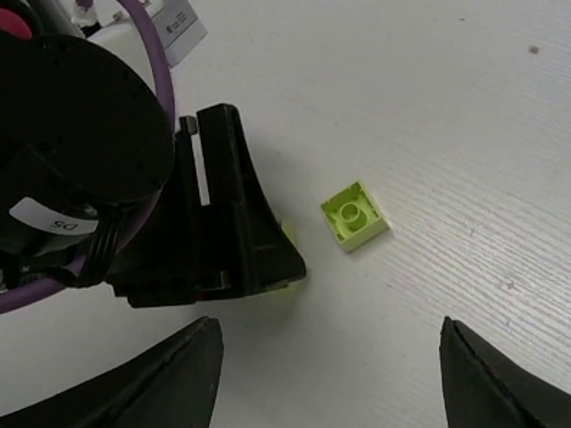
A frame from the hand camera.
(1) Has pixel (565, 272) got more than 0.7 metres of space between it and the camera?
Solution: Nope.
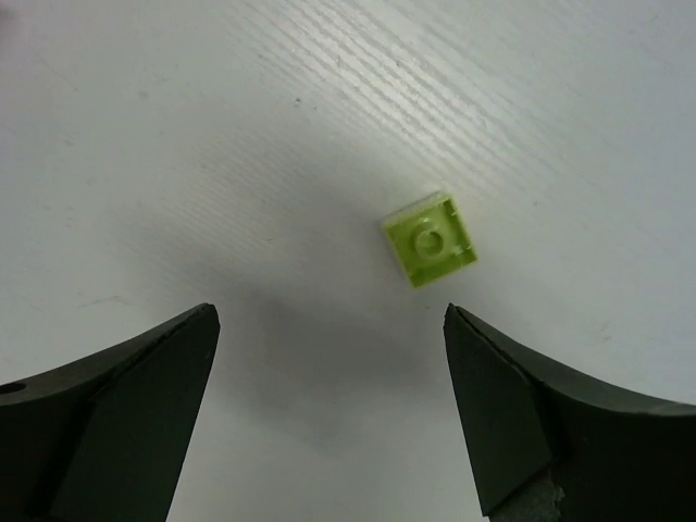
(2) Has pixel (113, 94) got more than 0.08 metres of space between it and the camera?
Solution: Yep.
